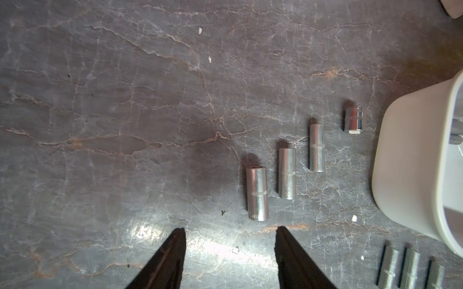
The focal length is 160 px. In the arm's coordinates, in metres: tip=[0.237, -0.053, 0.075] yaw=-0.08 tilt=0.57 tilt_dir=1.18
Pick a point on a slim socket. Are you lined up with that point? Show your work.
Slim socket: at (287, 166)
Spot straight below the gripper: (216, 202)
Error right in the image: about 0.069 m
Error up in the image: about 0.034 m
Image right, in the arm's axes = (cos(yaw), sin(yaw)) = (cos(-0.08), sin(-0.08)) = (0.997, -0.080)
Image up, in the arm's axes = (-sin(yaw), cos(yaw)) = (0.080, 0.997)
Move = error right * image right + error up * image up = 0.069 * (0.997, -0.080) + 0.034 * (0.080, 0.997) = (0.072, 0.028) m
New position = tip + move = (0.237, -0.053) + (0.072, 0.028) = (0.309, -0.025) m
Distance to move = sqrt(0.072^2 + 0.028^2) = 0.077 m
Lined up (within 0.02 m)? 0.077 >= 0.02, so no
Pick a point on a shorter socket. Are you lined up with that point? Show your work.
Shorter socket: at (391, 253)
Spot straight below the gripper: (216, 202)
Error right in the image: about 0.203 m
Error up in the image: about -0.063 m
Image right, in the arm's axes = (cos(yaw), sin(yaw)) = (cos(-0.08), sin(-0.08)) = (0.997, -0.080)
Image up, in the arm's axes = (-sin(yaw), cos(yaw)) = (0.080, 0.997)
Move = error right * image right + error up * image up = 0.203 * (0.997, -0.080) + (-0.063) * (0.080, 0.997) = (0.197, -0.079) m
New position = tip + move = (0.237, -0.053) + (0.197, -0.079) = (0.434, -0.132) m
Distance to move = sqrt(0.197^2 + (-0.079)^2) = 0.212 m
Lined up (within 0.02 m)? 0.212 >= 0.02, so no
